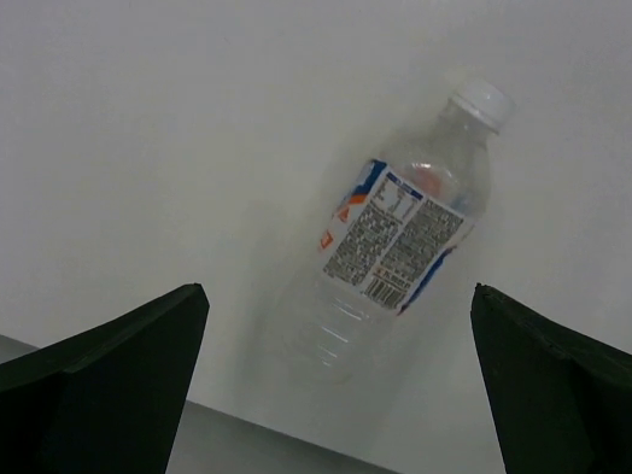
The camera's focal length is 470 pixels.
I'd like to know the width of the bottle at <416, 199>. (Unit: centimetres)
Roughly 6.3 cm.
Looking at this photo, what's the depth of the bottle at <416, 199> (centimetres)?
Roughly 23.6 cm.
